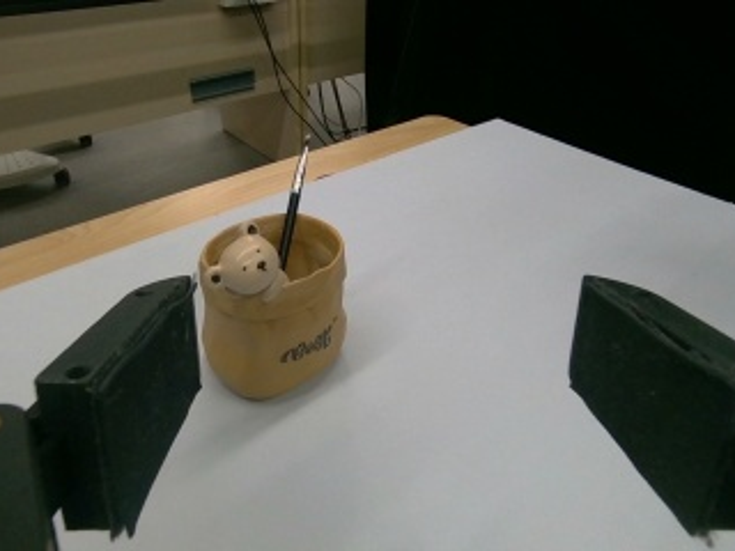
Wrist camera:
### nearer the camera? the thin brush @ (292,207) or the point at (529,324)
thin brush @ (292,207)

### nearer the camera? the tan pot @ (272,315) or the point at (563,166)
tan pot @ (272,315)

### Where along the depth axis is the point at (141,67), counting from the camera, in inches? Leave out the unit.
51.0

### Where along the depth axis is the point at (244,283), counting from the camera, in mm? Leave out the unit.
220

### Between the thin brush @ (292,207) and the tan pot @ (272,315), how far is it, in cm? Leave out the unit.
7.2

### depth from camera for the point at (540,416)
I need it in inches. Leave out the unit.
11.1

